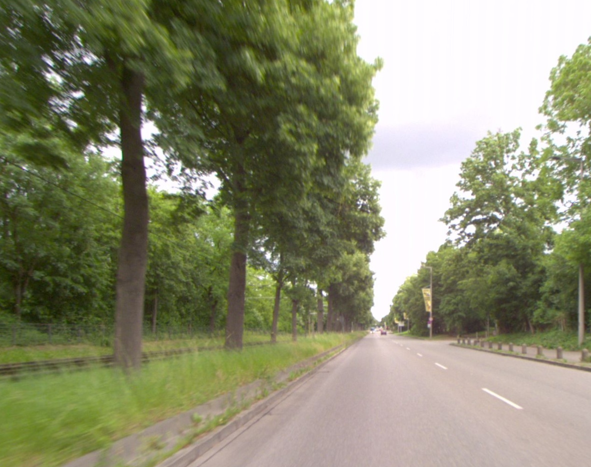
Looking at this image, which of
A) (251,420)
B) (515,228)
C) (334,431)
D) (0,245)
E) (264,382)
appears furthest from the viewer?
(515,228)

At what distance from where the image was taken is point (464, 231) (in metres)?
41.5

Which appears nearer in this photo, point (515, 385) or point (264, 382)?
point (264, 382)

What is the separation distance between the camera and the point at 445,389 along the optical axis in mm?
11283

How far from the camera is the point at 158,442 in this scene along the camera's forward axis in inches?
223

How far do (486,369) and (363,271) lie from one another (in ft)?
78.2

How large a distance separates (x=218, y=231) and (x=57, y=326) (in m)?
23.3

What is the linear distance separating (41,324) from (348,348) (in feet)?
68.7

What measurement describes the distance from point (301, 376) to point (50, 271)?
19.4 m

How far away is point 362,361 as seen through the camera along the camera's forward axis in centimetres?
2329

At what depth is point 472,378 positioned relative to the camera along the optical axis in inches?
528

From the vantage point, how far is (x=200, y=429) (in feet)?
22.2

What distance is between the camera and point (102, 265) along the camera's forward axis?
30285 millimetres

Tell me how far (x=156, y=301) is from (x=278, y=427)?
35782 millimetres

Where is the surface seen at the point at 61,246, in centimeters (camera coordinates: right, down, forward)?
(-1279, 104, 2869)

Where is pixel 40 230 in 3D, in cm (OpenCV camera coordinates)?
(-1383, 24, 2886)

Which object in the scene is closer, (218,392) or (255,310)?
(218,392)

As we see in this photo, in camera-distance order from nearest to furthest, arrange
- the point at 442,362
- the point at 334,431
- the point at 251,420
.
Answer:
the point at 334,431
the point at 251,420
the point at 442,362

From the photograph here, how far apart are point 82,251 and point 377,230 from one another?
21.2 metres

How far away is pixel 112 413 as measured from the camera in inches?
237

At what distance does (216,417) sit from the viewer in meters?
7.63

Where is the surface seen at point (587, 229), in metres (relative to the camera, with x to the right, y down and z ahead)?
(15.20, -0.37, 22.11)

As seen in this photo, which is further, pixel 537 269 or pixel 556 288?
pixel 537 269
